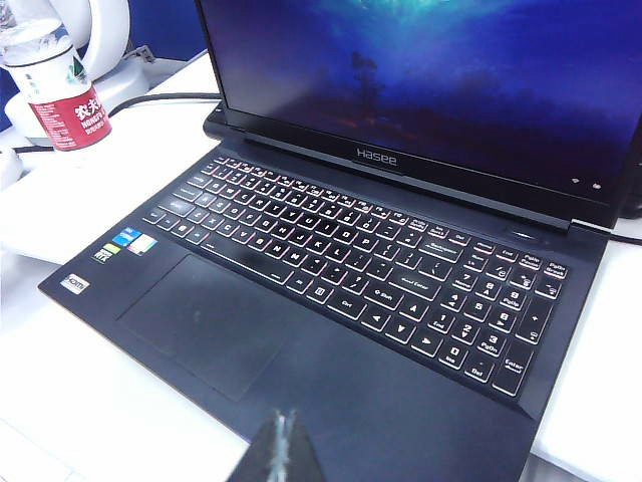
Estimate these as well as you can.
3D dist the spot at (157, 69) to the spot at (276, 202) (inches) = 22.8
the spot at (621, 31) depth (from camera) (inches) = 9.3
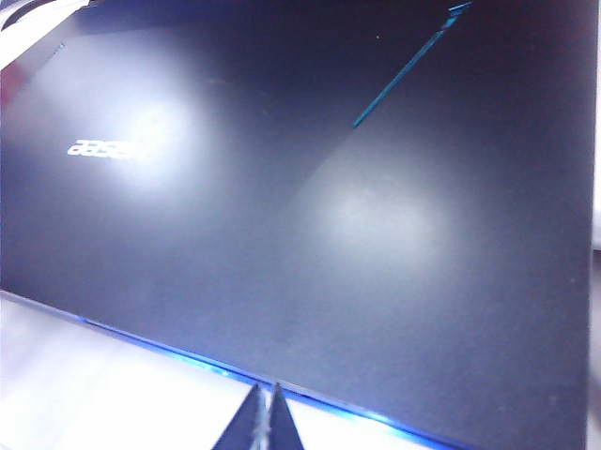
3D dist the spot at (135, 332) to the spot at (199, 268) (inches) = 1.0
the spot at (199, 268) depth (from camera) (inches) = 5.2
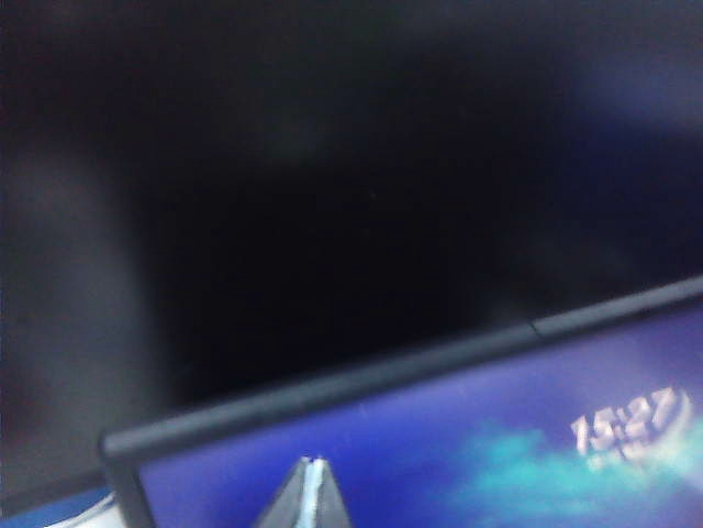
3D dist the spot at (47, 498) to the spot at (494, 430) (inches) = 9.7
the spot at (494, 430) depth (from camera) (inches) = 7.0
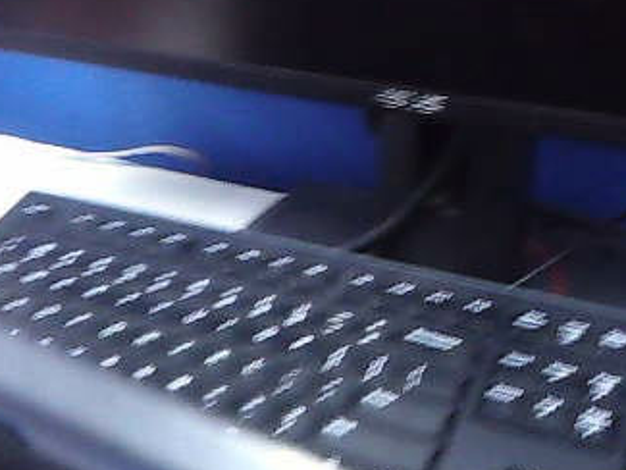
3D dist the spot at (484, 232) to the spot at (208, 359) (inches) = 5.7
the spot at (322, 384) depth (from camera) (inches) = 15.0
